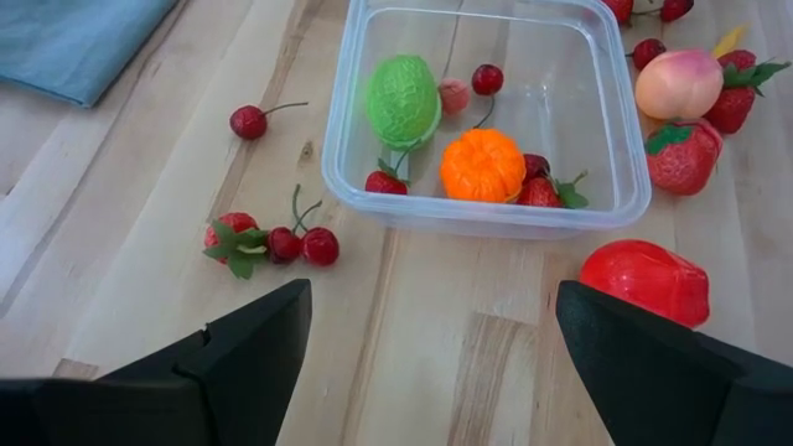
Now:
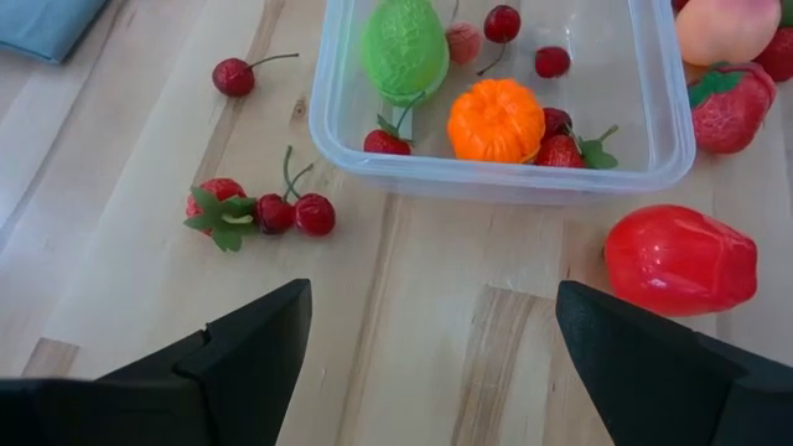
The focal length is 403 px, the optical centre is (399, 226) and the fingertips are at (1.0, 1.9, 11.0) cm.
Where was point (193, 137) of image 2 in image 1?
[209, 175]
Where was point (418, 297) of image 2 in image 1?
[413, 322]
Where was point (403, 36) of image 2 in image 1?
[402, 91]
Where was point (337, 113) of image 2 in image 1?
[344, 156]
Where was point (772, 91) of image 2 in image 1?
[719, 142]
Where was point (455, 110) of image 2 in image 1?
[447, 155]
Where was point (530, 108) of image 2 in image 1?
[513, 154]
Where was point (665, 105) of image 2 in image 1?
[625, 154]
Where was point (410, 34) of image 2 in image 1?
[408, 89]
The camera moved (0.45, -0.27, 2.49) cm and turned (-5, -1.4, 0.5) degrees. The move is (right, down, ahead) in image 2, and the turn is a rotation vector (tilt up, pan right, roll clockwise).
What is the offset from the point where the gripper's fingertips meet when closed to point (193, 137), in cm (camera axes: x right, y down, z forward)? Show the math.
Same point in image 1: (209, 175)
Lens distortion: small
Corrected for the turn = (209, 175) rotated by (5, 1.4, -0.5) degrees = (218, 141)
Disparity in x = 218 - 193 = 25 px
Pixels from centre = 218 - 399 = -181 px
Depth = (focal length × move right - pixels from centre × move ahead) / disparity = (403 × 0.45 - (-181) × 2.49) / 25 = (181.35 - (-450.69)) / 25 = 632.04 / 25 = 25.3 cm
Right of the camera ≈ -13.1 cm
Down from the camera ≈ -5.6 cm
From the fingertips = (right, down, depth) - fingertips = (-13.1, -5.6, 25.3) - (1.0, 1.9, 11.0) = (-14.1, -7.5, 14.3) cm
Is that point where the fingertips would close? no
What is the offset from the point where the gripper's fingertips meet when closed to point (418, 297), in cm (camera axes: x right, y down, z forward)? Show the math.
Same point in image 1: (413, 322)
Lens distortion: small
Corrected for the turn = (413, 322) rotated by (5, 1.4, -0.5) degrees = (423, 285)
Disparity in y = 285 - 297 = -12 px
Pixels from centre = 285 - 226 = 59 px
Depth = (focal length × move down - pixels from centre × move ahead) / disparity = (403 × (-0.27) - 59 × 2.49) / (-12) = (-108.81 - 146.91) / (-12) = -255.72 / (-12) = 21.3 cm
Right of the camera = (x - centre x) × depth / focal length = (418 - 399) × 21.3 / 403 = 1.0 cm
Down from the camera = (y - centre y) × depth / focal length = (297 - 226) × 21.3 / 403 = 3.8 cm
From the fingertips = (right, down, depth) - fingertips = (1.0, 3.8, 21.3) - (1.0, 1.9, 11.0) = (0.0, 1.9, 10.3) cm
Is that point where the fingertips would close? no
